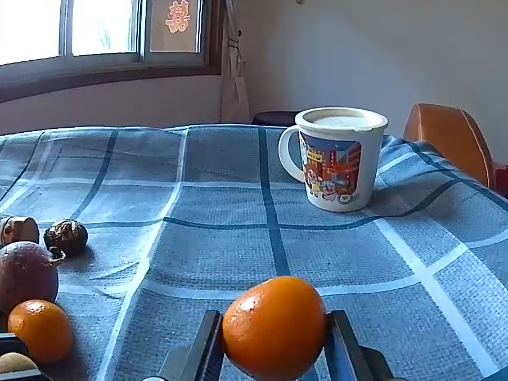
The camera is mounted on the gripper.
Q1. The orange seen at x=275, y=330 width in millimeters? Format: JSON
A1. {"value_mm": 36}

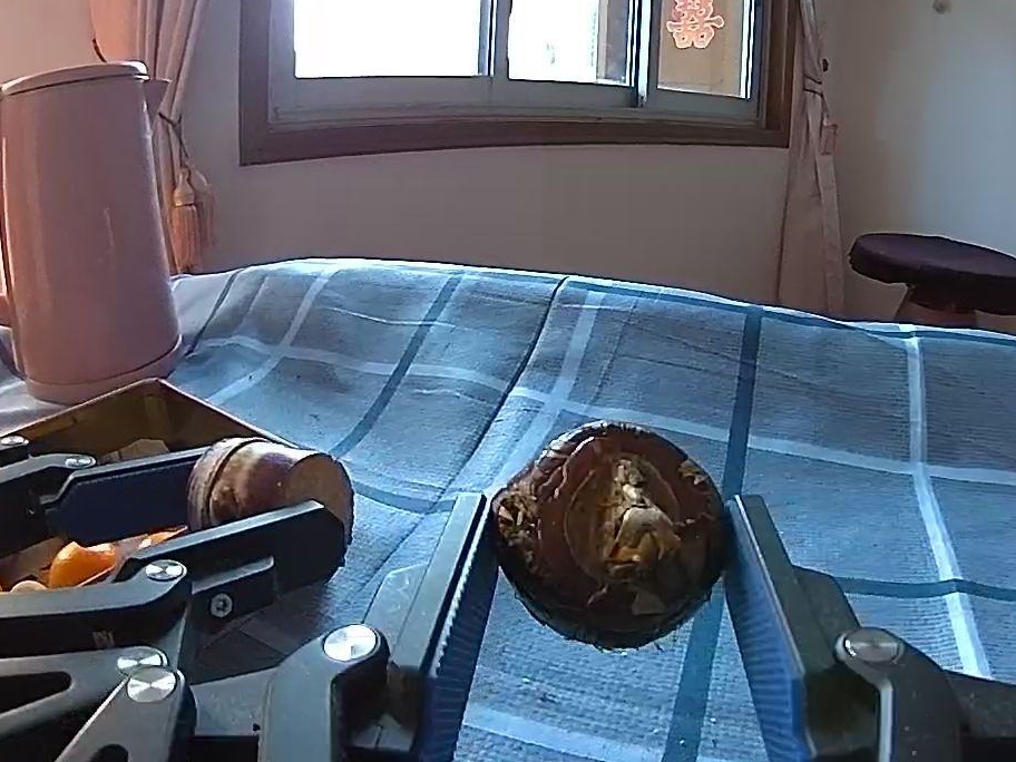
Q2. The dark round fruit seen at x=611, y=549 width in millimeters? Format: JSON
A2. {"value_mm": 37}

